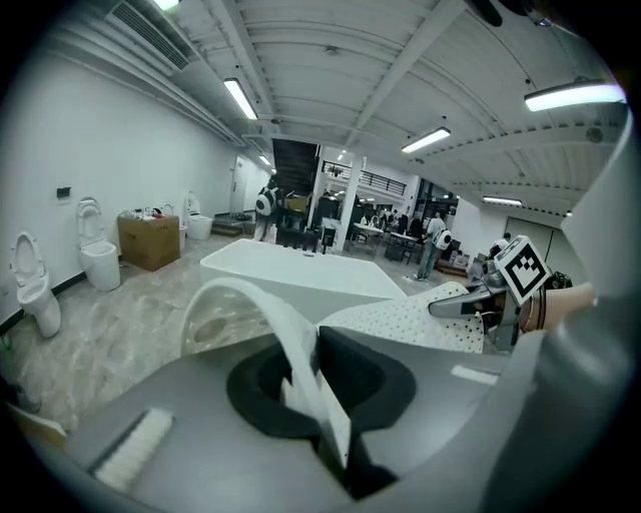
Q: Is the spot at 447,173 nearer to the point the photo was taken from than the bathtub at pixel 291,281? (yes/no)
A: no
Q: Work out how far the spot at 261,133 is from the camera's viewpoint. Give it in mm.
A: 3152 millimeters
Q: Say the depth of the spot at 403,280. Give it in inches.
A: 118.1 inches
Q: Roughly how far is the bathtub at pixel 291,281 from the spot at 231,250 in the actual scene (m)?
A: 0.628 meters
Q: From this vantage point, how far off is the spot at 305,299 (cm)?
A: 94.6 centimeters
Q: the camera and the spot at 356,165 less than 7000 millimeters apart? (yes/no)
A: yes
